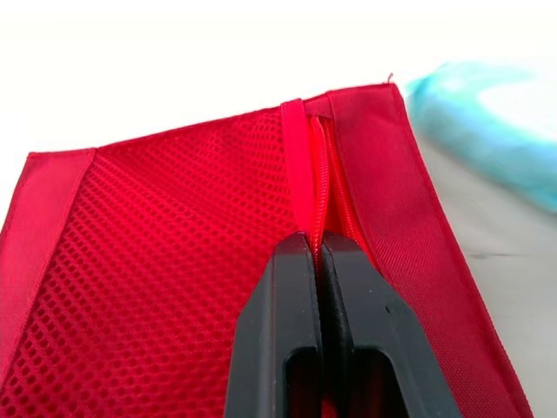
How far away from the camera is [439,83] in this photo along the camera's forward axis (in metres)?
0.15

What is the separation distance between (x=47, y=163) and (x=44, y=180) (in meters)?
0.01

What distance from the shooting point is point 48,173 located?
162mm

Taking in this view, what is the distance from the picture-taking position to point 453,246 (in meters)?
0.11

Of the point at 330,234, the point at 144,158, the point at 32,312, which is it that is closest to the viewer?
the point at 330,234

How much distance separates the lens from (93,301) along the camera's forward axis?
116 millimetres

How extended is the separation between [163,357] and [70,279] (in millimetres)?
50

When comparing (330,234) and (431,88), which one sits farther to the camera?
(431,88)

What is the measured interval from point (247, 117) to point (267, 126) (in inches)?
0.51

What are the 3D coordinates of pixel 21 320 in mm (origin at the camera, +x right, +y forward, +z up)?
(-88, 114, -37)

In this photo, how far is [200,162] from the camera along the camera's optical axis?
5.70 inches

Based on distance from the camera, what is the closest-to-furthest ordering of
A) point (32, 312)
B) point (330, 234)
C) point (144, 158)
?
point (330, 234) → point (32, 312) → point (144, 158)

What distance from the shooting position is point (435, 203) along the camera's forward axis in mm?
115

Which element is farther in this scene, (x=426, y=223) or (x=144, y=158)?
(x=144, y=158)

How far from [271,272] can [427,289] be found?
0.05 meters

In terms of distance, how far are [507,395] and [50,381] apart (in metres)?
0.13

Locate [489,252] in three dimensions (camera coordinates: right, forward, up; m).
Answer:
(0.079, 0.128, -0.016)

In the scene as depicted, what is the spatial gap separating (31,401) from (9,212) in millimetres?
92

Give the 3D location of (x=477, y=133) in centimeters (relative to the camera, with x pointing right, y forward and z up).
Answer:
(8.1, 14.0, 3.2)

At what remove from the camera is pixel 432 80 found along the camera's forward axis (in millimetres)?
158

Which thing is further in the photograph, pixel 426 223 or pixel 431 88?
pixel 431 88

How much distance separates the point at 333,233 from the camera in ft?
0.29

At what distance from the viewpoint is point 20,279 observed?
0.415 ft
